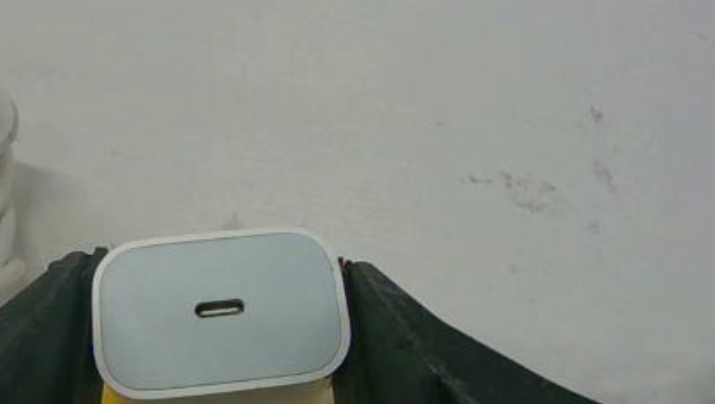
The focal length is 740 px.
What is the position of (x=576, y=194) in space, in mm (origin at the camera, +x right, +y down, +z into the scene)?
(88, -3, 321)

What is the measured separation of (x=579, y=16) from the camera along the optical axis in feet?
1.259

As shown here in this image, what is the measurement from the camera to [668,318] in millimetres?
291

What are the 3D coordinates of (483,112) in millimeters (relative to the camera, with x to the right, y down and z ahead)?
(54, -40, 343)

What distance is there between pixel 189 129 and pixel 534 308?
0.531 ft

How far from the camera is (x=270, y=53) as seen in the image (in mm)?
357

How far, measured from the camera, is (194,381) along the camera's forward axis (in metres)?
0.116

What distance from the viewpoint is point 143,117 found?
32.8cm

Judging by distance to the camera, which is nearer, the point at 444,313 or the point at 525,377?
the point at 525,377

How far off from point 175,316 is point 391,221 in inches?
7.59

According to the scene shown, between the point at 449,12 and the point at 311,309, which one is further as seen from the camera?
the point at 449,12

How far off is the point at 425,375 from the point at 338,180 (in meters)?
0.227

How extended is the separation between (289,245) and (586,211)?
0.216 m

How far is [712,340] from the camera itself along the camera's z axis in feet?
0.945

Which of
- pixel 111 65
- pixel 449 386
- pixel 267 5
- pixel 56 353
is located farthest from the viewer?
pixel 267 5

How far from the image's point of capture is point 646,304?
29.4 cm

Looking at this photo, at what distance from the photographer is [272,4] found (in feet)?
1.237

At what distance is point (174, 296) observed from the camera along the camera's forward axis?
0.393 feet

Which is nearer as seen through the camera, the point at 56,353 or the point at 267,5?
the point at 56,353

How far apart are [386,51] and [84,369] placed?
0.872ft

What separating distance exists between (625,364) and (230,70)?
0.207 metres

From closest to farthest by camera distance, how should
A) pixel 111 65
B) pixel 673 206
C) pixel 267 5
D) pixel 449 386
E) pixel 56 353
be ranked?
pixel 449 386
pixel 56 353
pixel 673 206
pixel 111 65
pixel 267 5

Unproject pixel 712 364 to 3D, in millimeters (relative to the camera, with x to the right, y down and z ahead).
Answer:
(123, 57, 283)
